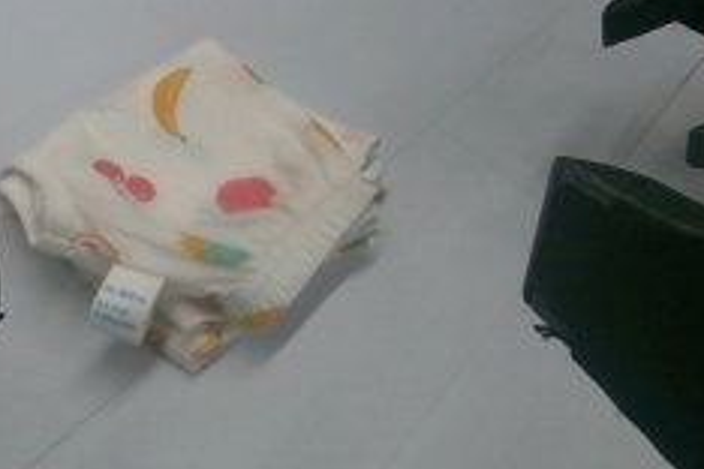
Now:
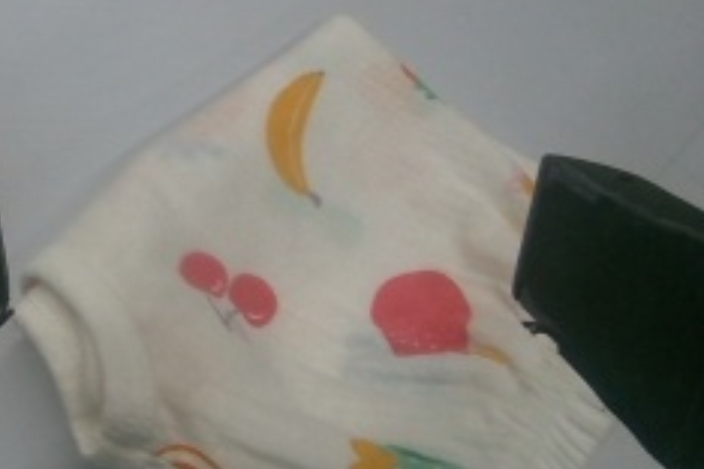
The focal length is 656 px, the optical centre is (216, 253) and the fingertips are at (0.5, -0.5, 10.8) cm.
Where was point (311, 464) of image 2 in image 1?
[158, 241]
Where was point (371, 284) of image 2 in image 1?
[215, 181]
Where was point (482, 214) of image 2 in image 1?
[289, 145]
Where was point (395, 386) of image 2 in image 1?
[220, 226]
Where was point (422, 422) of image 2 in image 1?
[231, 236]
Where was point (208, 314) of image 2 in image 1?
[109, 186]
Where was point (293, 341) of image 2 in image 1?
[163, 207]
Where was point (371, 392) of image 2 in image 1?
[206, 228]
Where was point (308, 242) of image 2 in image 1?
[177, 160]
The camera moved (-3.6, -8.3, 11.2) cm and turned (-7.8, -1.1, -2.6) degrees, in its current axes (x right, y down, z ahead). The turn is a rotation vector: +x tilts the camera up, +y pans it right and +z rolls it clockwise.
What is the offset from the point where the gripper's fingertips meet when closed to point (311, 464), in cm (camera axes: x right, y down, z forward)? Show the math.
Match in image 1: (158, 241)
Lens distortion: small
Without the rotation = (158, 241) rotated by (7.8, 1.1, 2.6) degrees = (173, 149)
Parallax in y = 149 - 464 = -315 px
Pixels from centre = 149 - 253 = -104 px
Depth = (focal length × move down - pixels from centre × move ahead) / parallax = (656 × (-8.3) - (-104) × 11.2) / (-315) = (-5444.8 - (-1164.8)) / (-315) = -4280 / (-315) = 13.6 cm
Right of the camera = (x - centre x) × depth / focal length = (311 - 216) × 13.6 / 656 = 2.0 cm
Down from the camera = (y - centre y) × depth / focal length = (464 - 253) × 13.6 / 656 = 4.4 cm
From the fingertips = (right, down, depth) - fingertips = (2.0, 4.4, 13.6) - (0.5, -0.5, 10.8) = (1.5, 4.9, 2.8) cm
Between the fingers? no
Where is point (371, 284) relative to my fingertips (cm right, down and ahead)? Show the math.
Match in image 1: (215, 181)
Lens distortion: small
Without the rotation = (215, 181) rotated by (7.8, 1.1, 2.6) degrees = (233, 89)
Parallax in y = 89 - 284 = -195 px
Pixels from centre = 89 - 253 = -164 px
Depth = (focal length × move down - pixels from centre × move ahead) / parallax = (656 × (-8.3) - (-164) × 11.2) / (-195) = (-5444.8 - (-1836.8)) / (-195) = -3608 / (-195) = 18.5 cm
Right of the camera = (x - centre x) × depth / focal length = (371 - 216) × 18.5 / 656 = 4.4 cm
Down from the camera = (y - centre y) × depth / focal length = (284 - 253) × 18.5 / 656 = 0.9 cm
From the fingertips = (right, down, depth) - fingertips = (4.4, 0.9, 18.5) - (0.5, -0.5, 10.8) = (3.9, 1.4, 7.7) cm
Between the fingers? no
